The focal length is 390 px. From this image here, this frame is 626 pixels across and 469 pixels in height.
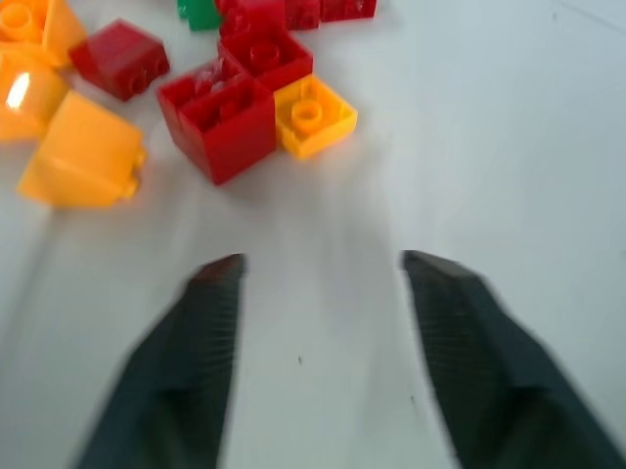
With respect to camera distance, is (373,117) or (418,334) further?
(373,117)

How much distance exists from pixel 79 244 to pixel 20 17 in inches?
3.98

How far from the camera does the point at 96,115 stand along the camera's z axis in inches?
5.57

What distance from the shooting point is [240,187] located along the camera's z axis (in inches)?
6.46

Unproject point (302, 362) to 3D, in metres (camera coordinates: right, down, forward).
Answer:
(-0.002, 0.043, 0.127)

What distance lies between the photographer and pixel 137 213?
157 mm

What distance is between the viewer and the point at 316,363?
0.416ft

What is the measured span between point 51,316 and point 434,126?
174mm

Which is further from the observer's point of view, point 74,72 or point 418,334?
point 74,72

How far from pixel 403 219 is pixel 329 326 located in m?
0.054

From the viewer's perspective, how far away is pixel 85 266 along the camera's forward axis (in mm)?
144

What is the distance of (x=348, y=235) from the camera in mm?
151

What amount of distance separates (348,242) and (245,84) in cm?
7.2

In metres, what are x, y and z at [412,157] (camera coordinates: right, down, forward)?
(0.046, -0.033, 0.170)

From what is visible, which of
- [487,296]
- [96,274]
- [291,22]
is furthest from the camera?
[291,22]

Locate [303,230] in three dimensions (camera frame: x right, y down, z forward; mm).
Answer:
(-2, -1, 153)

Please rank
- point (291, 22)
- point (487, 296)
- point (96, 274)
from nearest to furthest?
point (487, 296) < point (96, 274) < point (291, 22)

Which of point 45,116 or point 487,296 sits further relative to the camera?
point 45,116

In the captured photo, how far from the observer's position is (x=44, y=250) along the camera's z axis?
0.482 feet

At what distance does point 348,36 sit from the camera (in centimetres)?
21.2

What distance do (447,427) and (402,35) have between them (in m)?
0.204

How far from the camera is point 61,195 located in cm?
14.4

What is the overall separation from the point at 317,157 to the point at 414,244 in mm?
58
